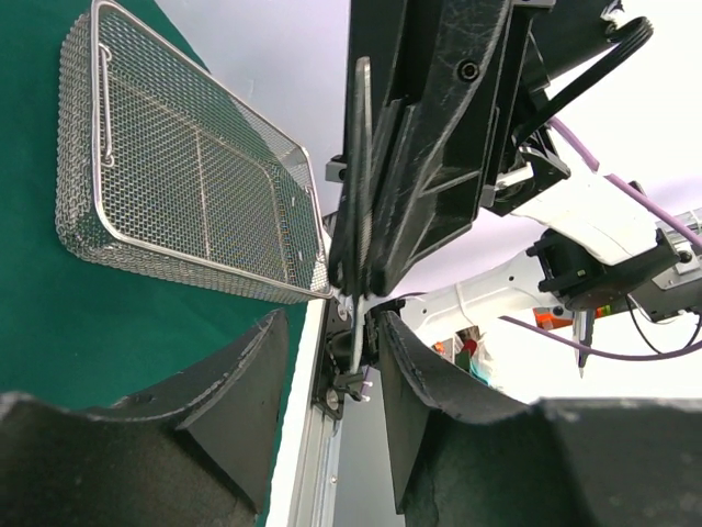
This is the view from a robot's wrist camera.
The spot at pixel column 281, row 318 sits 13.5 centimeters from the camera.
In this photo, of the spot at pixel column 614, row 18 and the spot at pixel column 648, row 66, the more distant one is the spot at pixel column 648, row 66.
The distance from the camera to the spot at pixel column 235, row 423 is 8.3 centimeters.
The spot at pixel column 624, row 119 is at a depth of 65.1 centimeters.
The spot at pixel column 657, row 148 lies at roughly 68.1 centimeters from the camera.
The spot at pixel column 299, row 99 is at a depth of 71.8 centimeters.
The spot at pixel column 657, row 148 and the spot at pixel column 648, row 66 sit about 14.6 centimeters from each other.
